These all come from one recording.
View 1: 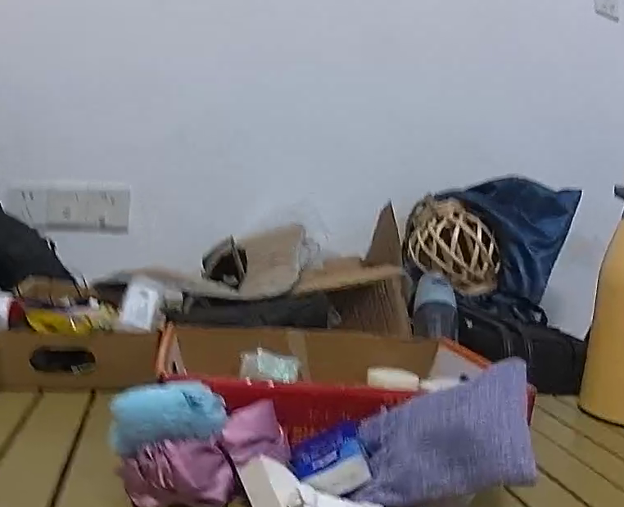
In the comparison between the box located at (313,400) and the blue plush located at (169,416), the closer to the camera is the blue plush.
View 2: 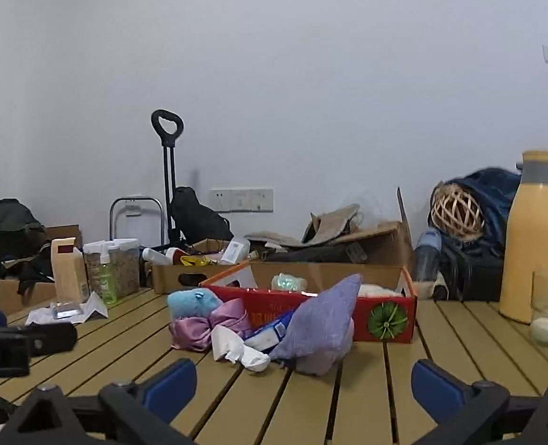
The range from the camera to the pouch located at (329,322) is 35cm.
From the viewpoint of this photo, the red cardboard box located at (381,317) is 45cm away.
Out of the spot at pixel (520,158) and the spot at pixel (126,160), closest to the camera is the spot at pixel (520,158).
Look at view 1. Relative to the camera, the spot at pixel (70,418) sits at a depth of 54cm.
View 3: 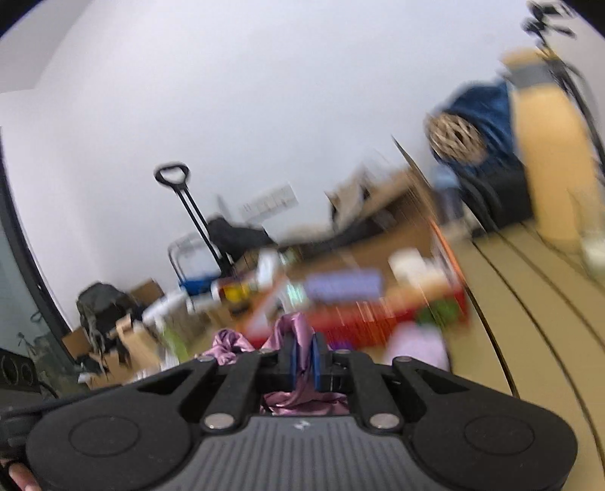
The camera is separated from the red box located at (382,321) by 32cm.
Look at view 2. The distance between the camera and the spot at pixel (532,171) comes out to 51cm.
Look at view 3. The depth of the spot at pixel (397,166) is 97cm.
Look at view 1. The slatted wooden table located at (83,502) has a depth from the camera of 37cm.
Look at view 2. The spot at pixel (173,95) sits 141cm from the camera.
